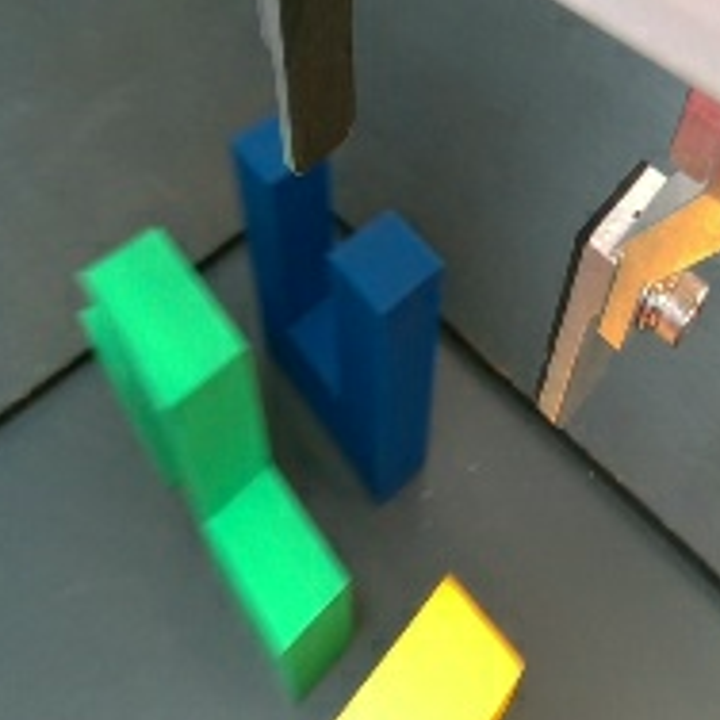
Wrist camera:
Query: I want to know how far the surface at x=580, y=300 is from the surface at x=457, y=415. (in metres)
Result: 0.199 metres
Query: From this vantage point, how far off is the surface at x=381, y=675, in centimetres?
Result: 20.8 centimetres
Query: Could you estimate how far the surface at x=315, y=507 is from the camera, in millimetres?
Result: 284 millimetres
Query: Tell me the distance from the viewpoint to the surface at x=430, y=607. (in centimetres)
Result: 22.0 centimetres
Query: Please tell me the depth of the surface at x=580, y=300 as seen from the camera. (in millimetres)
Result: 111 millimetres
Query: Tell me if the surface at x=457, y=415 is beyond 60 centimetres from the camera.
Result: nope
